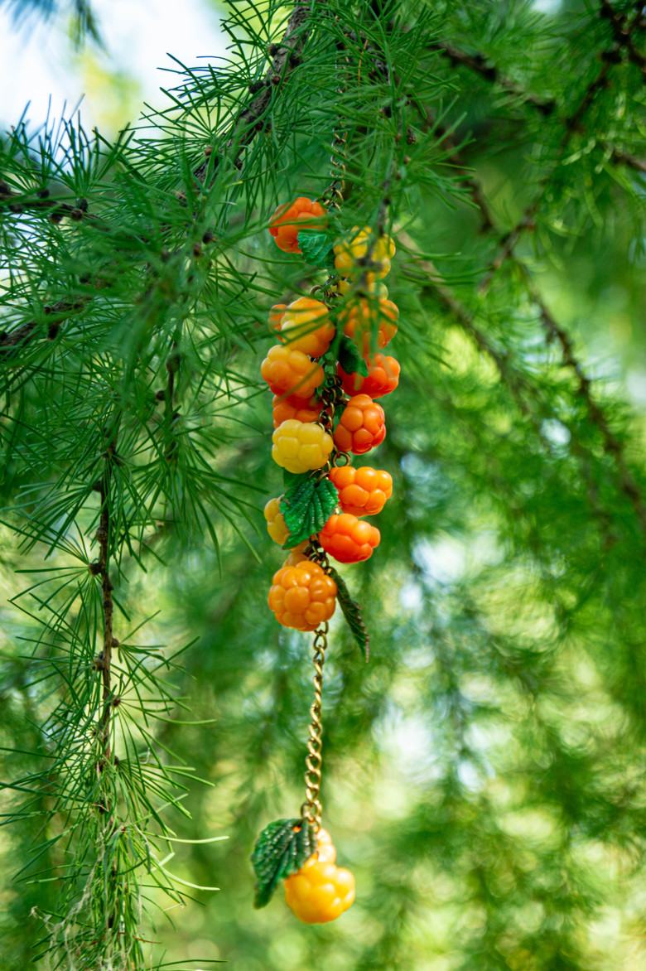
Check the length of the cloudberry charm at (321, 499).
a) 15.7 cm b) 8.2 cm c) 4.3 cm d) 2.2 cm
a) 15.7 cm

What's the overall length of the green leaf charm at (351, 614)?
a) 4.7 cm b) 2.2 cm c) 10.0 cm d) 1.0 cm
b) 2.2 cm

Quick one: depth of the orange berry charm at (320, 886)?
a) 6.1 cm b) 3.4 cm c) 18.8 cm d) 10.7 cm
c) 18.8 cm

The orange berry charm at (320, 886) — how wide is it in reality?
1.5 cm

